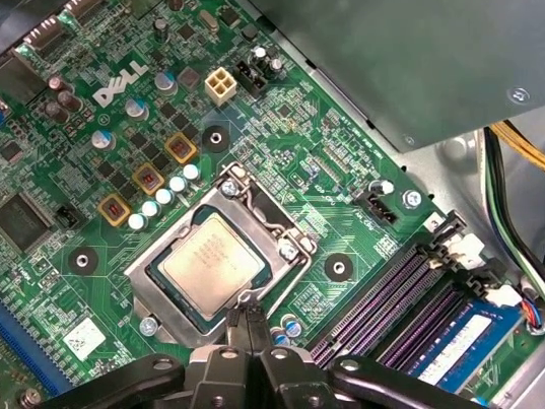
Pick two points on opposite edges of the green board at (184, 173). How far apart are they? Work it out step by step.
Real size ≈ 15.8 cm
Edge pixels: (29, 331), (294, 63)
Apparent size = √((294 - 29)² + (331 - 63)²) = 377 px
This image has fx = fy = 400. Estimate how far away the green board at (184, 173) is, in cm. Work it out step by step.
Distance from the camera = focal length × real size / apparent size = 400 × 15.8 / 377 = 16.8 cm
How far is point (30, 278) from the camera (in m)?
0.163
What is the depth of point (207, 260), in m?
0.161
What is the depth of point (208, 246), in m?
0.161
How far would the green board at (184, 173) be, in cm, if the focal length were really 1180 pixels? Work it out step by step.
Distance from the camera = focal length × real size / apparent size = 1180 × 15.8 / 377 = 49.5 cm
